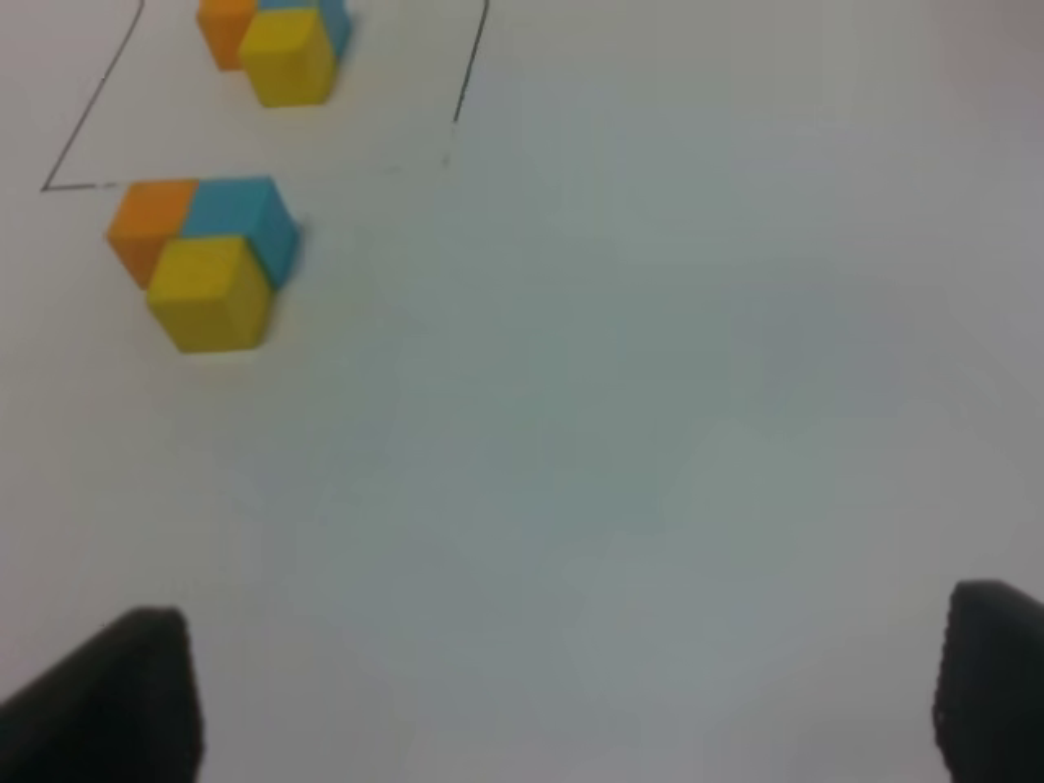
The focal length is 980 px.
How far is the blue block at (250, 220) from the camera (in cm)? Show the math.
Real span ≈ 5.5 cm
Edges: (196, 190), (296, 247)
Span in the image = √((296 − 196)² + (247 − 190)²) = 115 px
Depth = focal length × real span ÷ span in the image = 980 × 5.5 ÷ 115 = 46.9 cm
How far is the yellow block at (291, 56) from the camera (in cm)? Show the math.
Real span ≈ 5.5 cm
Edges: (241, 60), (333, 53)
Span in the image = √((333 − 241)² + (60 − 53)²) = 92 px
Depth = focal length × real span ÷ span in the image = 980 × 5.5 ÷ 92 = 58.6 cm
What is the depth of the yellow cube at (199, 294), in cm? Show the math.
Real span ≈ 5.9 cm
Edges: (147, 294), (271, 294)
Span in the image = 271 − 147 = 124 px
Depth = focal length × real span ÷ span in the image = 980 × 5.9 ÷ 124 = 46.6 cm
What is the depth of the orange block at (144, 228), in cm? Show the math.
Real span ≈ 4.8 cm
Edges: (125, 269), (167, 182)
Span in the image = √((167 − 125)² + (269 − 182)²) = 97 px
Depth = focal length × real span ÷ span in the image = 980 × 4.8 ÷ 97 = 48.5 cm
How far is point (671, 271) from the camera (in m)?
0.469
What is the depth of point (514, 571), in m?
0.387
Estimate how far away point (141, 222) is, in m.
0.483
